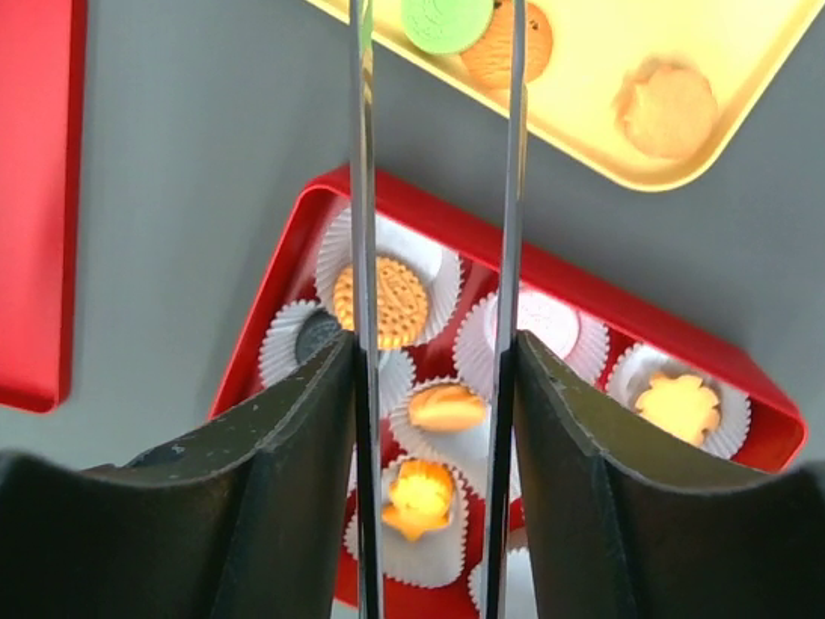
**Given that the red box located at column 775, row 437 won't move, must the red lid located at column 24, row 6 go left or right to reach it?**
right

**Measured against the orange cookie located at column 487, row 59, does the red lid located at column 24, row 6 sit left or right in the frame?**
left

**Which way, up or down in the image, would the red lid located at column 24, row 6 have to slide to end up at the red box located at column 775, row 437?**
down

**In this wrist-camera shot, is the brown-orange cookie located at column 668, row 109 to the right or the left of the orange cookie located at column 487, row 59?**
right

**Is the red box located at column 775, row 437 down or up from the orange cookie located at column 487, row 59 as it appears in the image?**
down

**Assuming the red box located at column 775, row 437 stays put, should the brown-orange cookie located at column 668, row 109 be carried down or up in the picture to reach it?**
down

